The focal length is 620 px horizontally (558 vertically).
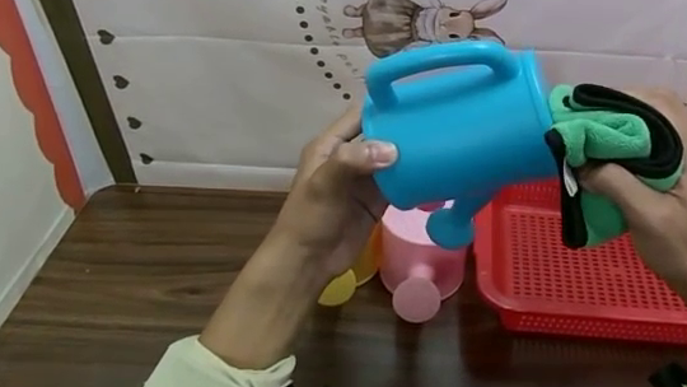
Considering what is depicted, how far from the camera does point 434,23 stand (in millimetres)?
624

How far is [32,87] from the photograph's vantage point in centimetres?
69.8

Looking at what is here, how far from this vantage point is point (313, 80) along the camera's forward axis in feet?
2.324

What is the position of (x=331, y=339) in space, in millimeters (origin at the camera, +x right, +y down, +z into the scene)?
(-8, 161, 665)

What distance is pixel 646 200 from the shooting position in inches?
12.75

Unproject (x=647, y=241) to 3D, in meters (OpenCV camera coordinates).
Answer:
(0.170, 0.031, 0.333)

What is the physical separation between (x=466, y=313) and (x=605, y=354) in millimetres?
149

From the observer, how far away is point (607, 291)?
2.219 feet

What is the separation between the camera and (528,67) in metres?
0.357

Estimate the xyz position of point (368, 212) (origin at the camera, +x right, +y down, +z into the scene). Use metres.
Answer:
(0.020, 0.015, 0.472)

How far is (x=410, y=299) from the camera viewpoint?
1.845ft

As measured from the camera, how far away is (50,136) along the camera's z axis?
0.744 metres

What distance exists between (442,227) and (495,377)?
9.01 inches

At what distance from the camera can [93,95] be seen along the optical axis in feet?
2.461
